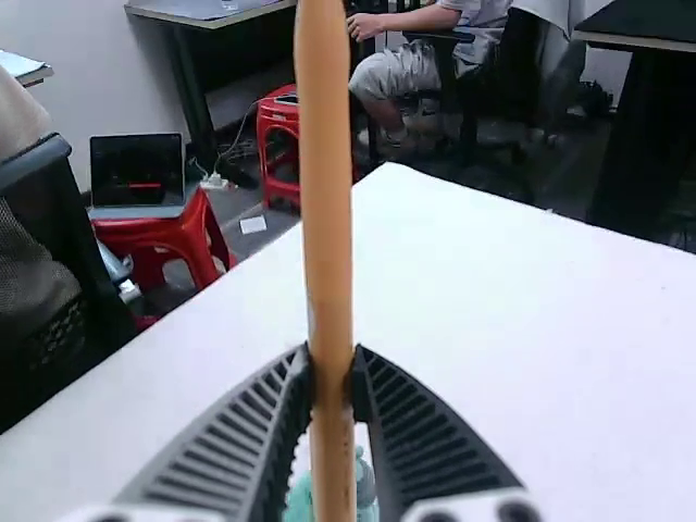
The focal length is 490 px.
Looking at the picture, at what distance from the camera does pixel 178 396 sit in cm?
50.1

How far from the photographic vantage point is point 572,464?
0.408 metres

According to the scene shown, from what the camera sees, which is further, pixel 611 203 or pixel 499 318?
pixel 611 203

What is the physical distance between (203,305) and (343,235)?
53.7cm

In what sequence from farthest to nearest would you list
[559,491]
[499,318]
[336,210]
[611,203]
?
[611,203] > [499,318] > [559,491] > [336,210]

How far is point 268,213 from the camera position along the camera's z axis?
230.0 cm

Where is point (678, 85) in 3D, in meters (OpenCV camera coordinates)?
(0.939, -0.505, 1.400)

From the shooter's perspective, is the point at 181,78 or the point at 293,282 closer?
the point at 293,282

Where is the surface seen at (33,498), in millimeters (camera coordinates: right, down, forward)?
(-273, 204, 422)

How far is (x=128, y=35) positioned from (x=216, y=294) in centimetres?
199.2

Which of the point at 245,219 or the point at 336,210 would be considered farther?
the point at 245,219

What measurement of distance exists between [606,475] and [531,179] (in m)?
2.045

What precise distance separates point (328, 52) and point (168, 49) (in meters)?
2.528

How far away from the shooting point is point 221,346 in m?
0.554

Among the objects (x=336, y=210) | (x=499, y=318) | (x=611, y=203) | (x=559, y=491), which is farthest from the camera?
(x=611, y=203)

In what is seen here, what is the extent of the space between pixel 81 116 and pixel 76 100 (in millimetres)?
66

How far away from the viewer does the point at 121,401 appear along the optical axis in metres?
0.502

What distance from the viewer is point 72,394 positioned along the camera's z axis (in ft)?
1.700

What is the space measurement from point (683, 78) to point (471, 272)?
1217 mm

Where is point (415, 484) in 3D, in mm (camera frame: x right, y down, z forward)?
(11, 38, 85)

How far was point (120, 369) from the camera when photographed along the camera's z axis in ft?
1.773

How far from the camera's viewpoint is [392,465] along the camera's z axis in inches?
3.50

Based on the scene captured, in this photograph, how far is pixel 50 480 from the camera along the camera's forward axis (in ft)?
1.431
